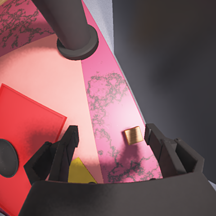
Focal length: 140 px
By how much should the gripper move forward to bring its tips level with the block seen at (133, 135)?
=> 4.7 centimeters ahead.
How far ahead of your fingertips is the bowl seen at (4, 158), counting only the way the gripper faces?
=> 5.5 centimeters more.
What's the distance between the gripper's fingertips and the tray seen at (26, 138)?
=> 19.8 centimeters from the fingertips.
wrist cam: the bowl seen at (4, 158) above or below the jaws' center line, how far
=> Offset is 10.9 centimeters down.
